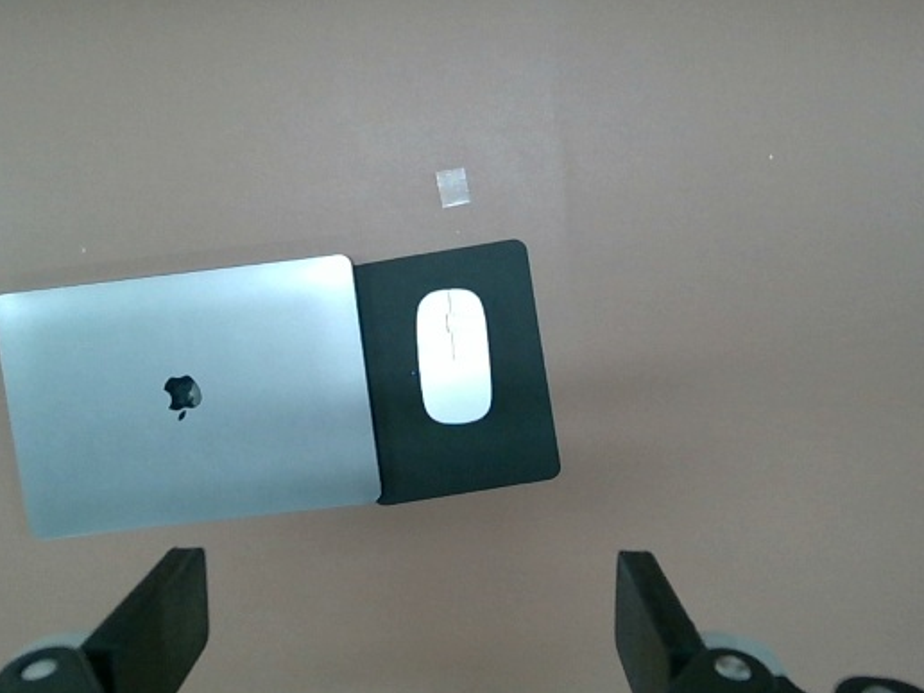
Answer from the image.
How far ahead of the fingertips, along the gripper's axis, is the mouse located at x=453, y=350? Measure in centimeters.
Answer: 42.0 centimeters
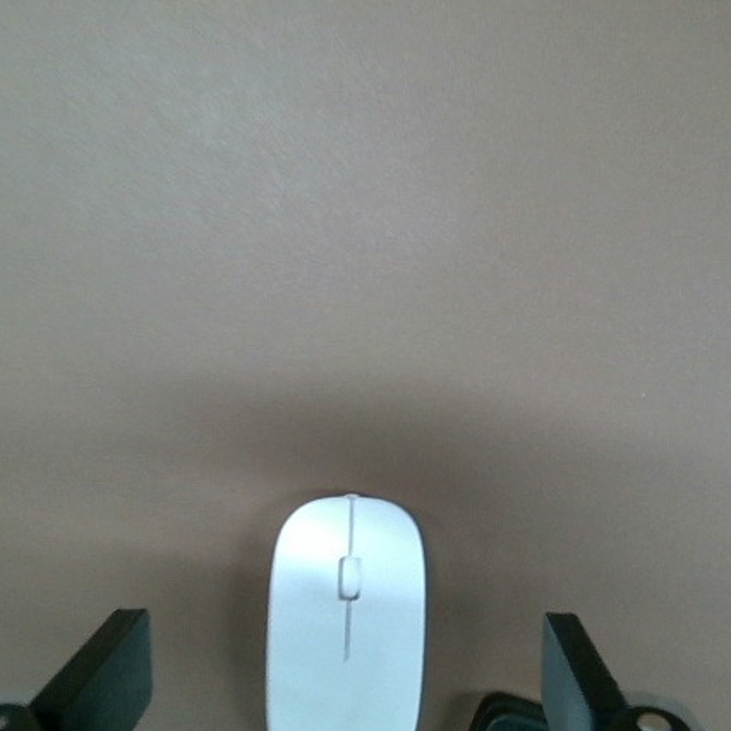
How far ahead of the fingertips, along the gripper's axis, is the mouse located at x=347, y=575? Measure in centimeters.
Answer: 8.0 centimeters
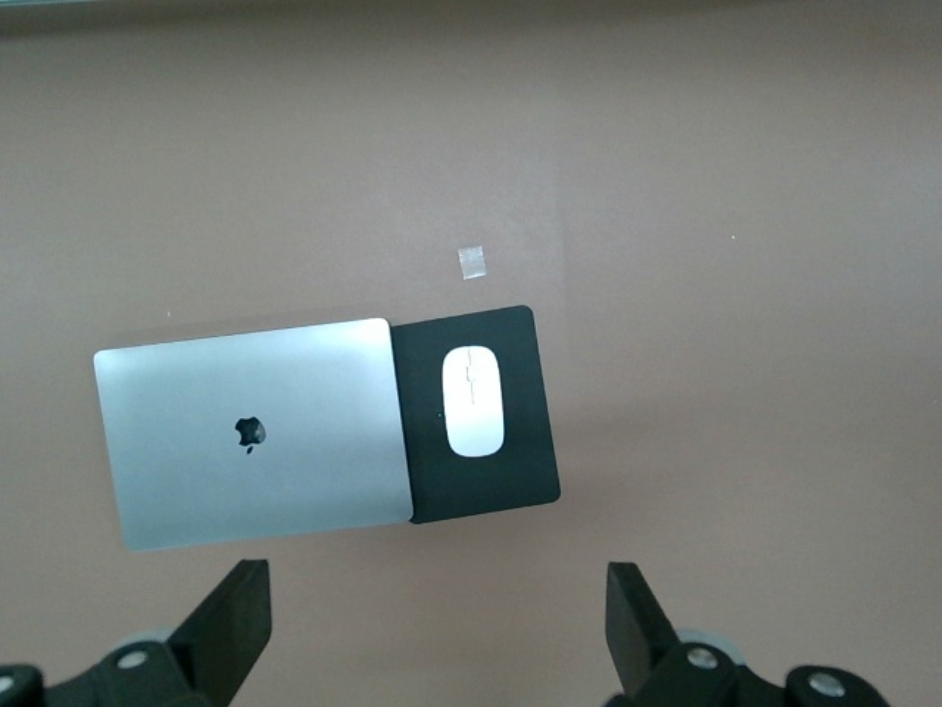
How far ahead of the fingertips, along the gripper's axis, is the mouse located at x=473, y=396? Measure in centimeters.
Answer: 42.0 centimeters
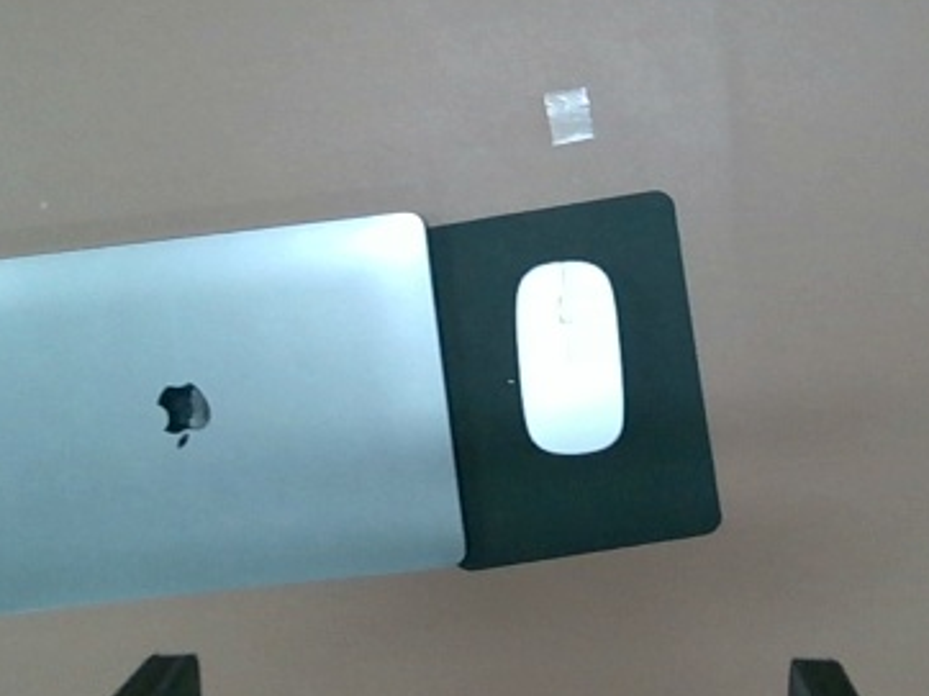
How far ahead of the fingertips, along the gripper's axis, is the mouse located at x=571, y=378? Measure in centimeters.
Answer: 42.3 centimeters
